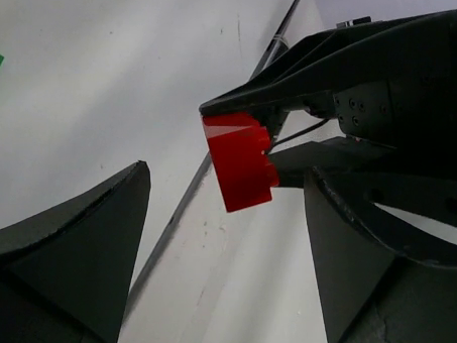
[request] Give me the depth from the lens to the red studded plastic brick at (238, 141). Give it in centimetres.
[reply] 15.4 centimetres
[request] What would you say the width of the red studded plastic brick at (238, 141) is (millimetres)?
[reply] 20 millimetres
